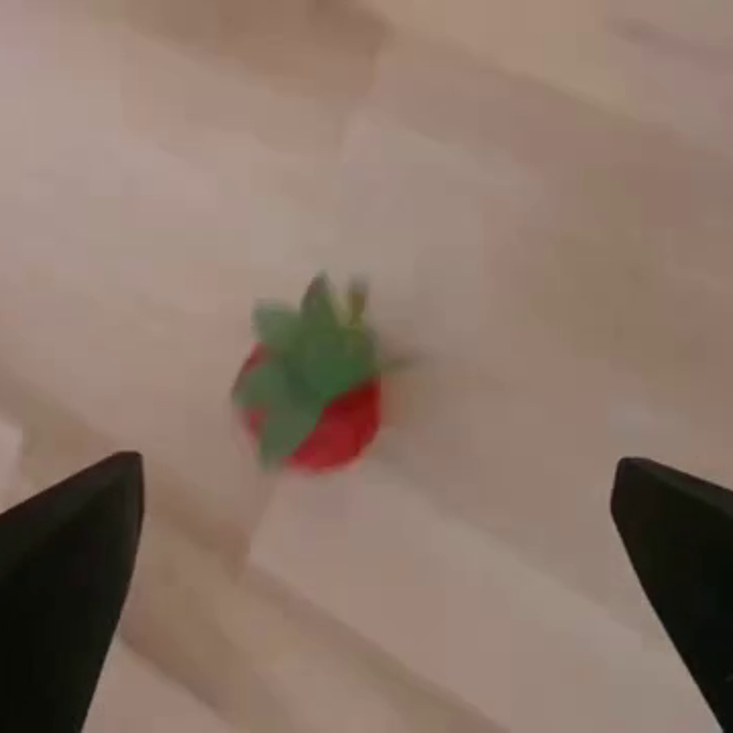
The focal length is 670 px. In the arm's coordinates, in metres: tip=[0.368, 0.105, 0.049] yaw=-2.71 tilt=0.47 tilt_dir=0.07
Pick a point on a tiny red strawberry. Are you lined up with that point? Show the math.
Tiny red strawberry: pixel (314, 387)
Going straight down, the gripper lands at: (447, 416)
Error right in the picture ≈ -0.023 m
Error up in the picture ≈ 0.010 m
Picture right, in the arm's axes = (cos(yaw), sin(yaw)) = (cos(-2.71), sin(-2.71)) = (-0.908, -0.418)
Picture up, in the arm's axes = (-sin(yaw), cos(yaw)) = (0.418, -0.908)
Move = error right × picture right + error up × picture up = -0.023 × (-0.908, -0.418) + 0.010 × (0.418, -0.908) = (0.025, 0.001) m
New position = tip + move = (0.368, 0.105) + (0.025, 0.001) = (0.393, 0.106) m
Length of the move = √(0.025² + 0.001²) = 0.025 m
Lined up (within 0.02 m)? 0.025 ≥ 0.02, so no
